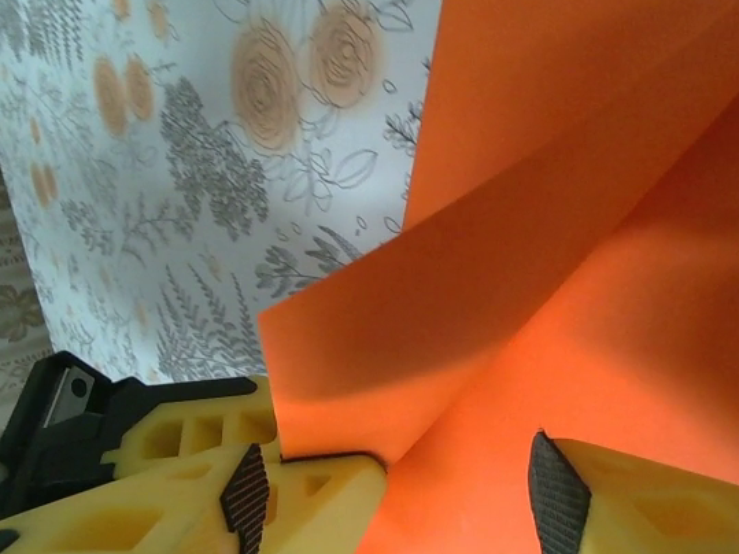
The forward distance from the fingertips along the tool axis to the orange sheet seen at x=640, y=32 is 31 millimetres.
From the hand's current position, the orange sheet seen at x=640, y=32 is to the right.
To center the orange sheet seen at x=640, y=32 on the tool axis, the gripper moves 42 millimetres right and 69 millimetres up.
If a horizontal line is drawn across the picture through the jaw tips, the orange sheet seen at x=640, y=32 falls above it.
